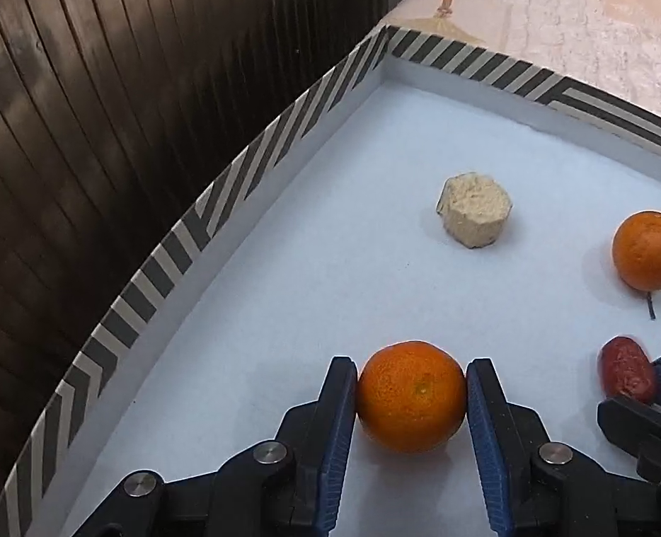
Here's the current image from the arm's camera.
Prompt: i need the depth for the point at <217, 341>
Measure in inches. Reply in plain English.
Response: The point at <217, 341> has a depth from the camera of 6.1 inches.

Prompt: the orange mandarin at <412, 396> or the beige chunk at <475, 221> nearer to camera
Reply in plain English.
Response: Measured from the camera, the closer of the orange mandarin at <412, 396> and the beige chunk at <475, 221> is the orange mandarin.

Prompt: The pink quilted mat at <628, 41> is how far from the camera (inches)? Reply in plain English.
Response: The camera is separated from the pink quilted mat at <628, 41> by 10.6 inches.

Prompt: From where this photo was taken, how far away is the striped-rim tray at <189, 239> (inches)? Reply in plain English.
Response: Relative to the camera, the striped-rim tray at <189, 239> sits at a depth of 5.8 inches.

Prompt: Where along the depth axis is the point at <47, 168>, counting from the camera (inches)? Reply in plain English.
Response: The point at <47, 168> has a depth from the camera of 9.0 inches.

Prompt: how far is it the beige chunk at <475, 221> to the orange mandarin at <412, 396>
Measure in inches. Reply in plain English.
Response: The orange mandarin at <412, 396> lies at a distance from the beige chunk at <475, 221> of about 3.0 inches.

